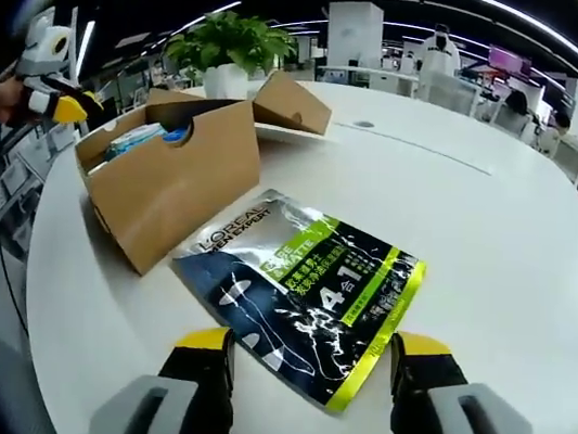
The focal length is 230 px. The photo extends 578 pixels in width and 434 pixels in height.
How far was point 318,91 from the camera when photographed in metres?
0.713

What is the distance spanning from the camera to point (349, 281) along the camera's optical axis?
13.6 centimetres

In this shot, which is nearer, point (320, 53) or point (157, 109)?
point (157, 109)

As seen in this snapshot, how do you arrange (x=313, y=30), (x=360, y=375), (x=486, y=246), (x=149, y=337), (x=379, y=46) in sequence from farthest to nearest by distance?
(x=313, y=30) > (x=379, y=46) > (x=486, y=246) > (x=149, y=337) > (x=360, y=375)

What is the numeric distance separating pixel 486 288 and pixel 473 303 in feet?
0.074

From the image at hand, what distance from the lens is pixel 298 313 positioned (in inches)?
4.83

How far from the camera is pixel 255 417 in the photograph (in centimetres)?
8.0

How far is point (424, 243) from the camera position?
161mm

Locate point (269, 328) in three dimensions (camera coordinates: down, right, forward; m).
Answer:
(0.062, -0.012, 0.117)

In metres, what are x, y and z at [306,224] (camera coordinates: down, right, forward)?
(0.006, 0.014, 0.182)

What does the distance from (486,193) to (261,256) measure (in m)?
0.286

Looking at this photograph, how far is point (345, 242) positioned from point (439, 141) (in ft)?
1.129

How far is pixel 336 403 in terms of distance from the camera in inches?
3.23

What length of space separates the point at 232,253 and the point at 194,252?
1.27 inches

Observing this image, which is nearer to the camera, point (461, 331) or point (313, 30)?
point (461, 331)

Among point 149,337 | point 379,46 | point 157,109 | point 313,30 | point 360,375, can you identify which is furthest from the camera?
point 313,30

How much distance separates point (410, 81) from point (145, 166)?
3.483 meters

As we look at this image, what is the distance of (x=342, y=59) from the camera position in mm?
4176

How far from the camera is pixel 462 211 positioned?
0.190 metres

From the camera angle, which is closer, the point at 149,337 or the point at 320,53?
the point at 149,337

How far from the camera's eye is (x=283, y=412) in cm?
8.2

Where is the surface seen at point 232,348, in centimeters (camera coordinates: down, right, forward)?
(6.8, -3.1, 10.3)

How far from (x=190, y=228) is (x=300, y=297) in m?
0.112
